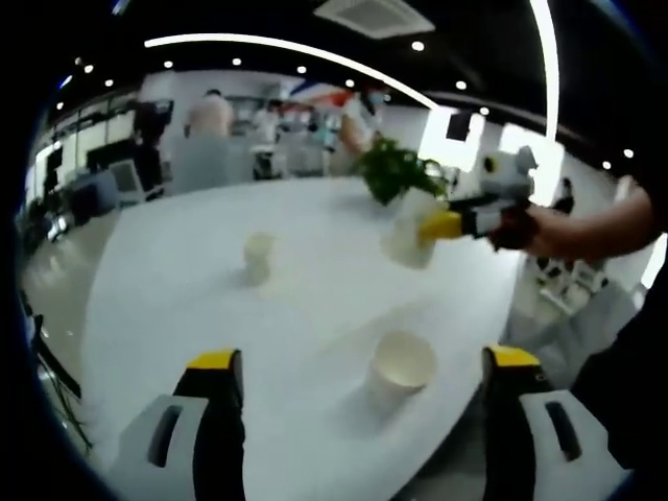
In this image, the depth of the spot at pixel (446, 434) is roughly 21.2 cm.
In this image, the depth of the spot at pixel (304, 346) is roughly 31.6 cm.
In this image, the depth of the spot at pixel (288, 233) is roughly 61.5 cm.
